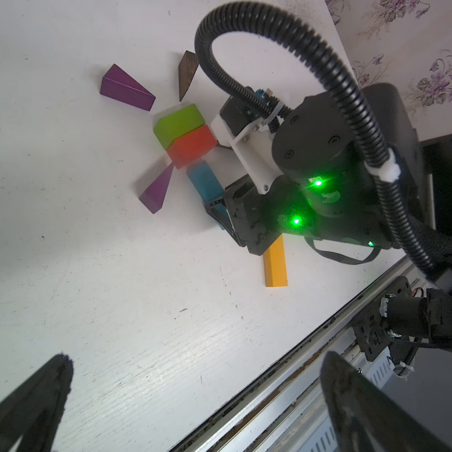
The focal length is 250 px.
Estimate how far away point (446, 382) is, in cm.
51.9
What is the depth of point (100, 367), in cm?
25.6
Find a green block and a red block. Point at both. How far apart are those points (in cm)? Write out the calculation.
Green block: pixel (184, 119), depth: about 32.9 cm
Red block: pixel (190, 146), depth: about 32.5 cm
Difference across the image: about 3.4 cm
Depth difference = 32.9 - 32.5 = 0.4 cm
Distance = sqrt(difference across the image^2 + depth difference^2) = sqrt(3.4^2 + 0.4^2) = 3.4 cm
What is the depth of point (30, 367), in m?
0.232
